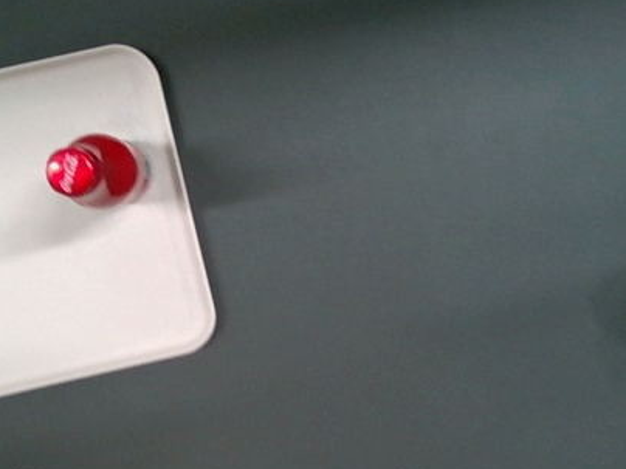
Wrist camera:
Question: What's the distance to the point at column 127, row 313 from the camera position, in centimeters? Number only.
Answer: 51

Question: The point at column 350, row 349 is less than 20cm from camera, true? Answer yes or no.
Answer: no

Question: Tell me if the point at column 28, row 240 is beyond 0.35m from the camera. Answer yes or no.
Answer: yes

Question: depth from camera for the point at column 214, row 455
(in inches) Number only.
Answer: 21

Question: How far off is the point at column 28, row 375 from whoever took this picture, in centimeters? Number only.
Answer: 50

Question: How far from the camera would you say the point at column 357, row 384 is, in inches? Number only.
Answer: 22

